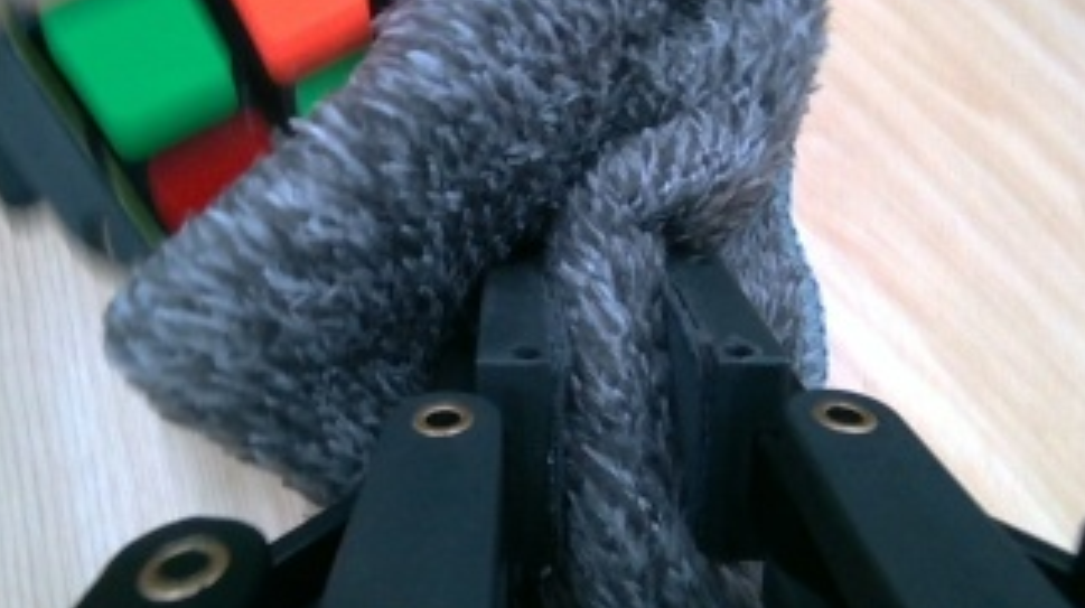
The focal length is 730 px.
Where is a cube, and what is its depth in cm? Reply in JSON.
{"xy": [203, 31], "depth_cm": 10.4}
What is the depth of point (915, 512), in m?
0.057
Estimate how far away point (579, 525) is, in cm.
7.9
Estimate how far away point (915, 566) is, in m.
0.052
